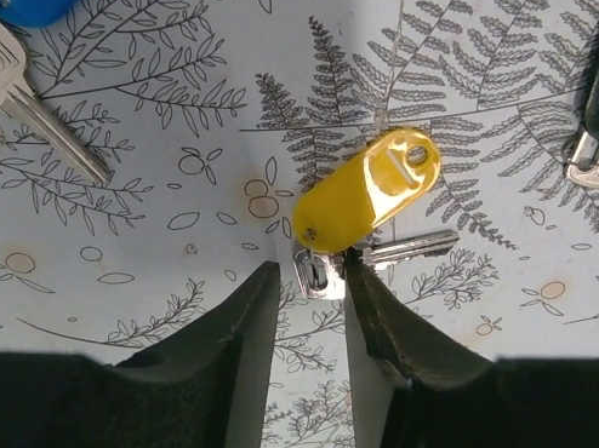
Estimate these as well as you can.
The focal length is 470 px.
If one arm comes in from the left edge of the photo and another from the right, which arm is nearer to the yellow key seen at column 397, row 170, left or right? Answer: Right.
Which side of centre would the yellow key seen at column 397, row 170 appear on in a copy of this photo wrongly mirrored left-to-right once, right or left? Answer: Left.
